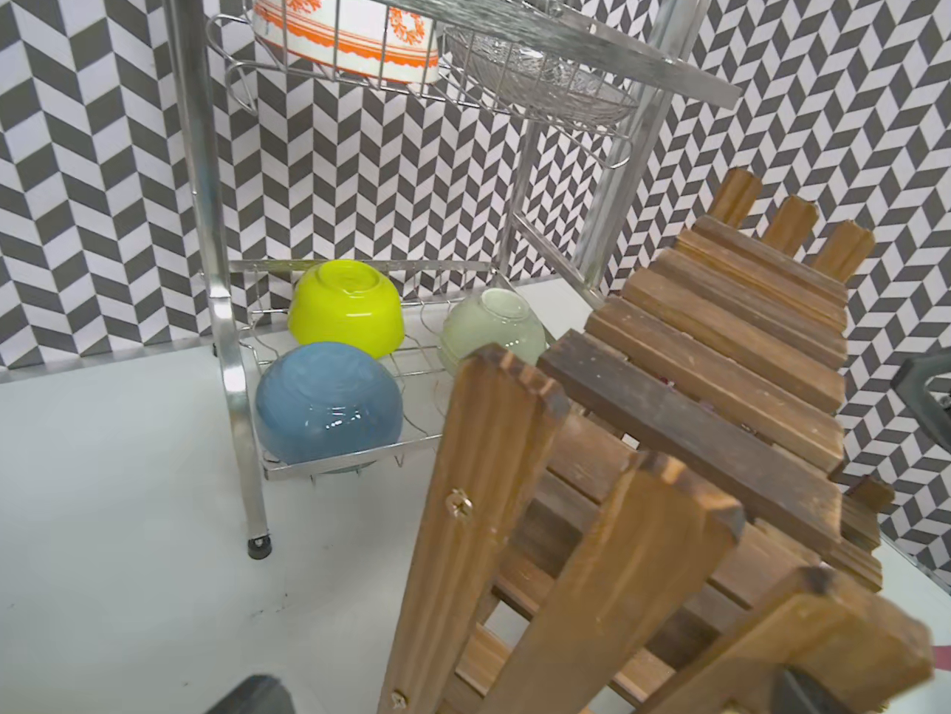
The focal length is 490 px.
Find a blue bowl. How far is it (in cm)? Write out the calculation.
Position in the image: (327, 393)
Edge pixels: (315, 343), (337, 455)
Apparent size = sqrt((337 - 315)**2 + (455 - 343)**2) = 114 px
Real size ~ 8.5 cm
Distance = focal length * real size / apparent size = 490 * 8.5 / 114 = 36.5 cm
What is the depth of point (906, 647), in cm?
8.6
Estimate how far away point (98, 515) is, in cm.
36.3
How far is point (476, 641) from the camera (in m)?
0.190
